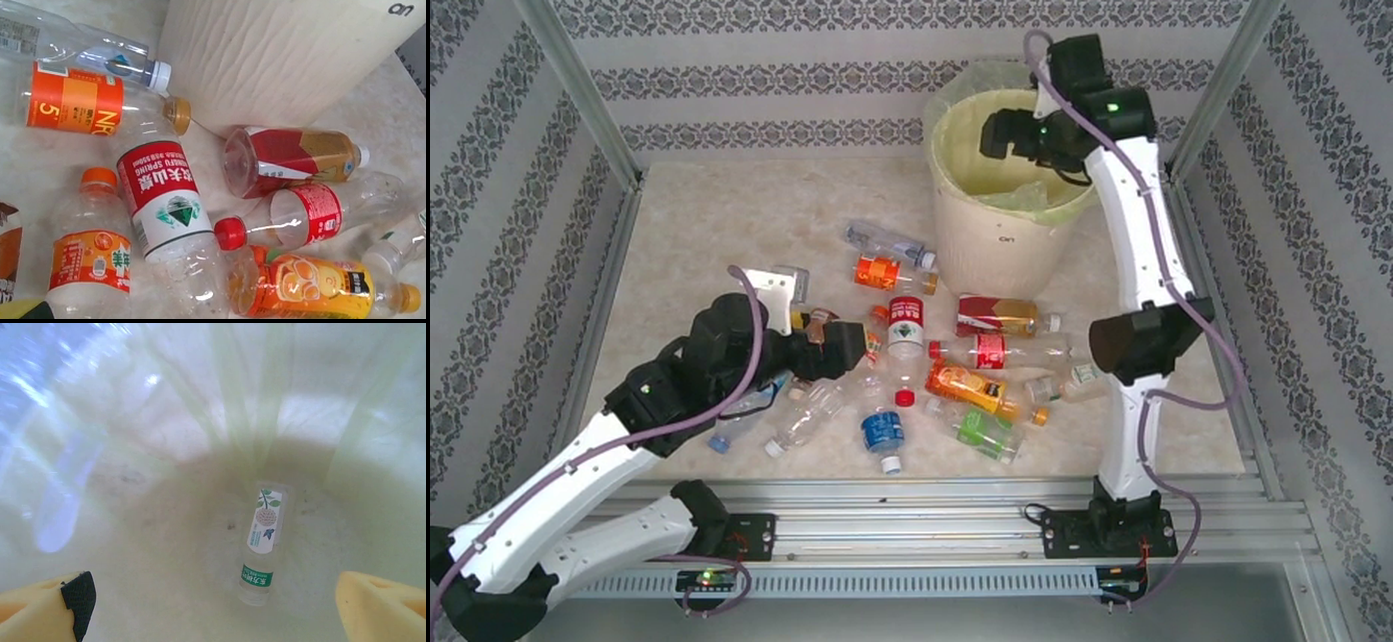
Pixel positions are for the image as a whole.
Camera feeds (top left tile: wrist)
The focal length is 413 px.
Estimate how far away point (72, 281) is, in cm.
28.5
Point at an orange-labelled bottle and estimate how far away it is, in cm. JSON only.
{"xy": [73, 112], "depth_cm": 35.8}
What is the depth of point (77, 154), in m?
0.390
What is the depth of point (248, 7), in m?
0.334
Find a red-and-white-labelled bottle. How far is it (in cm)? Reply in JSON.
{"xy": [163, 194], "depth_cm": 34.1}
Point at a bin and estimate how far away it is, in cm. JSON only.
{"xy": [325, 13], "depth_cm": 31.6}
